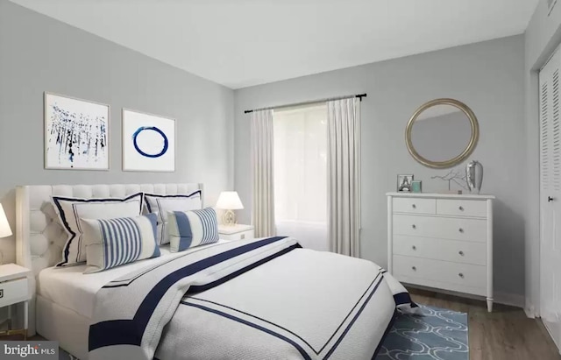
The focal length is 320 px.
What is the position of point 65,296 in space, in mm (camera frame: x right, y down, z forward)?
(-1464, 793, 2146)

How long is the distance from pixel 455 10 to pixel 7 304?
3.95 metres

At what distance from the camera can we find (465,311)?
9.33 ft

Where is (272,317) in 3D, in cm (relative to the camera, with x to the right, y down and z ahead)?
(-4, 63, 145)

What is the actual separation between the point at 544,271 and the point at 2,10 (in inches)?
183

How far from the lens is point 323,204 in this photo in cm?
412

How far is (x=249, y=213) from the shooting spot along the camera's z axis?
15.1 feet

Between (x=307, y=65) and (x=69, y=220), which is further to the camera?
(x=307, y=65)

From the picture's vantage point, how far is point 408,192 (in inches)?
133

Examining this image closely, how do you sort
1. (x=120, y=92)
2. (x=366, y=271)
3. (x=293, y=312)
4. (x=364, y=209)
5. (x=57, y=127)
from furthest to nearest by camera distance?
(x=364, y=209)
(x=120, y=92)
(x=57, y=127)
(x=366, y=271)
(x=293, y=312)

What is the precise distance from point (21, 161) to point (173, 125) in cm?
158

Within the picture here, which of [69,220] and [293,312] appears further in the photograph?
[69,220]

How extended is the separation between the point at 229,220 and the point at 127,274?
242cm

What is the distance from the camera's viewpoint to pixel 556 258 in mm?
2238

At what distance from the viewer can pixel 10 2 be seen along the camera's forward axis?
7.87 feet

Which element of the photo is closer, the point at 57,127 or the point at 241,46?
the point at 57,127

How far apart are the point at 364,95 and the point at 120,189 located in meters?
2.85

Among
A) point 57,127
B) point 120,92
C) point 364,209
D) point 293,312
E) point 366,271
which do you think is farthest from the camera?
point 364,209

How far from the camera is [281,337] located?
1.30 meters

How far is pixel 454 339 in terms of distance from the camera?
7.63 feet

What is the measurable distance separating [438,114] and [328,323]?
2.74m

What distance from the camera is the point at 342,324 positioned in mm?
1494

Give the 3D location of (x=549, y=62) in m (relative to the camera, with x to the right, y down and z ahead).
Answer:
(2.08, -0.91, 2.44)
